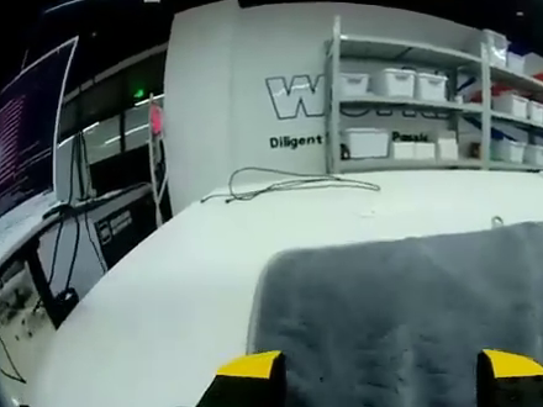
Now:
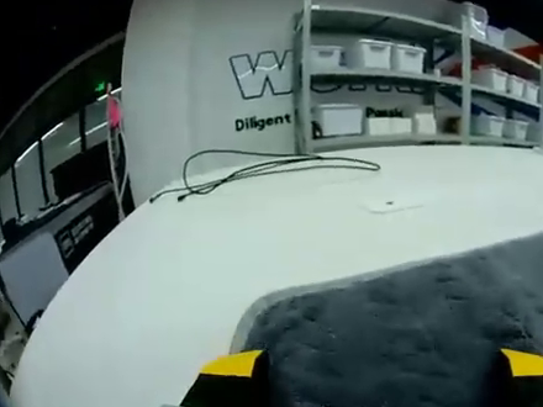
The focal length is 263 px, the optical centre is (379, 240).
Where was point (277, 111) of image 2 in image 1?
[309, 132]
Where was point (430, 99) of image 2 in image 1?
[453, 124]
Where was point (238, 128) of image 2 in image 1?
[273, 146]
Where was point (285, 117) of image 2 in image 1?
[317, 138]
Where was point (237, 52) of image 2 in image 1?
[273, 74]
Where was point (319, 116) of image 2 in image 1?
[347, 139]
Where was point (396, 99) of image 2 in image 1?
[421, 124]
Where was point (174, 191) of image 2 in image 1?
[221, 196]
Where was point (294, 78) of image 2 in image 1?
[325, 101]
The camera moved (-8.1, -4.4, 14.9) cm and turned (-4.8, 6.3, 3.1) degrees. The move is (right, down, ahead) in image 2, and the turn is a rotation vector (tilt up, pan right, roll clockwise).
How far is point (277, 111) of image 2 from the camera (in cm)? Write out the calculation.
Match in image 1: (309, 132)
Lens distortion: too large to triangulate
Depth by eye ≈ 209.7 cm
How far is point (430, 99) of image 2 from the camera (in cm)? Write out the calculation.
Match in image 1: (453, 124)
Lens distortion: too large to triangulate
Depth by eye ≈ 267.0 cm
